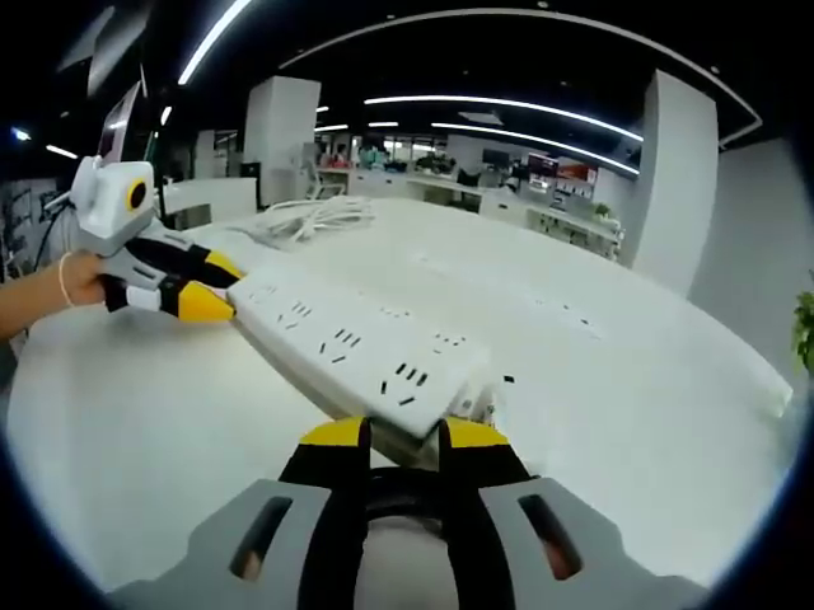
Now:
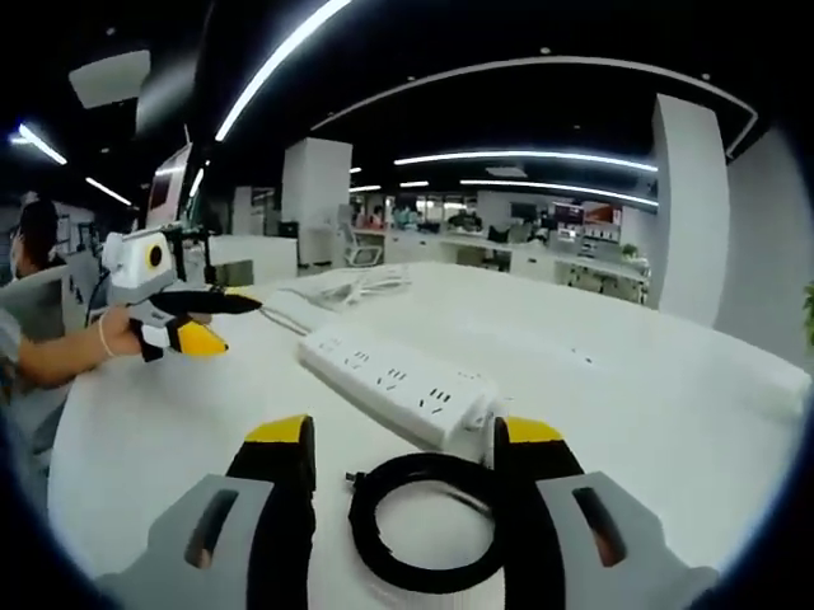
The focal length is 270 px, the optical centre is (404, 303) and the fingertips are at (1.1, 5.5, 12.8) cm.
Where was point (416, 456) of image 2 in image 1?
[380, 471]
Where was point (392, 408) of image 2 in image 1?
[343, 396]
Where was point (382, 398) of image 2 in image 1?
[327, 378]
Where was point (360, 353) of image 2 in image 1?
[300, 306]
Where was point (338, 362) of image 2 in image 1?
[269, 319]
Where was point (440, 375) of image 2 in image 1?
[411, 341]
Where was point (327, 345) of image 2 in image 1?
[258, 294]
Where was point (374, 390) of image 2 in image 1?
[315, 364]
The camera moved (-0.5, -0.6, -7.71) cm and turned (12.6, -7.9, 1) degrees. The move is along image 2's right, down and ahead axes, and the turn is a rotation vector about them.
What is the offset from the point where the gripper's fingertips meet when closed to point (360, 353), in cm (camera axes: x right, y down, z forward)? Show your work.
In image 1: (300, 306)
Lens distortion: too large to triangulate
Depth ≈ 26.4 cm
Right of the camera = (x - centre x) × depth / focal length = (360 - 404) × 26.4 / 270 = -4.3 cm
Down from the camera = (y - centre y) × depth / focal length = (353 - 303) × 26.4 / 270 = 4.9 cm
Offset = (right, down, depth) - fingertips = (-4.3, 4.9, 26.4) - (1.1, 5.5, 12.8) = (-5.4, -0.6, 13.6) cm
Is that point where the fingertips would close? no
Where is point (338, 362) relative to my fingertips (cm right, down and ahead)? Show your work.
In image 1: (269, 319)
Lens distortion: too large to triangulate
Depth ≈ 25.4 cm
Right of the camera ≈ -6.4 cm
Down from the camera ≈ 5.8 cm
Offset = (right, down, depth) - fingertips = (-6.4, 5.8, 25.4) - (1.1, 5.5, 12.8) = (-7.5, 0.3, 12.6) cm
Is that point where the fingertips would close? no
